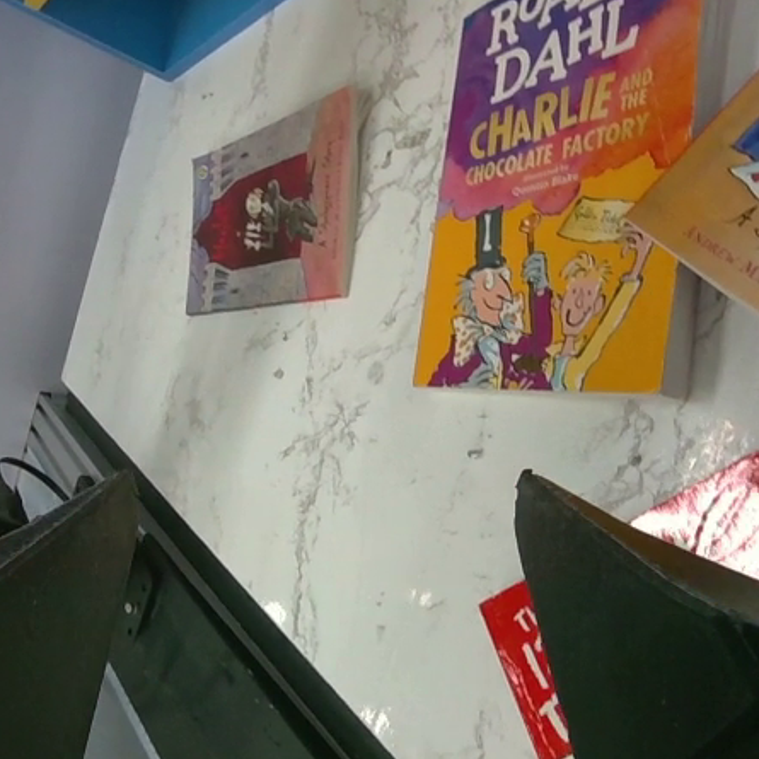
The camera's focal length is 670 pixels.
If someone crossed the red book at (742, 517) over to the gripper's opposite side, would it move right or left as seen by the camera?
Left
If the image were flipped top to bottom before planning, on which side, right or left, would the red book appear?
Right
